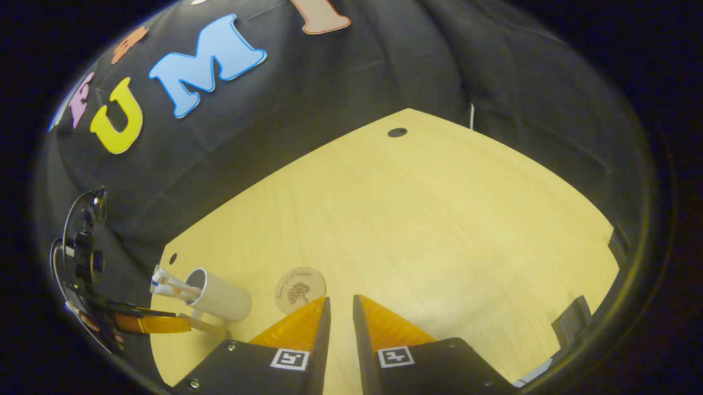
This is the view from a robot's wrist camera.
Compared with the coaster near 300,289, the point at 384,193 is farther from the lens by 10 cm.
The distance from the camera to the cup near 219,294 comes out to 22 cm.
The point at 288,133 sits 58 cm from the camera.
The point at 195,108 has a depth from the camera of 42 cm.
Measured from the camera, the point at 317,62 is 46 cm away.
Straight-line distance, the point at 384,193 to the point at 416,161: 11 cm.
